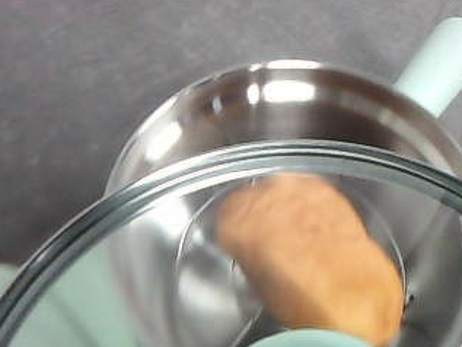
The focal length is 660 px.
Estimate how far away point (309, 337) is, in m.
0.12
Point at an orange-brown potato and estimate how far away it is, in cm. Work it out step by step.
Pixel: (299, 241)
Opposite edges: (263, 301), (365, 227)
Size in pixels = √((365 - 263)² + (301 - 227)²) = 126 px
Actual size ≈ 5.1 cm
Depth = focal length × actual size / size in pixels = 660 × 5.1 / 126 = 26.7 cm
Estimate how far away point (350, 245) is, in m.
0.27
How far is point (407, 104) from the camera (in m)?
0.30
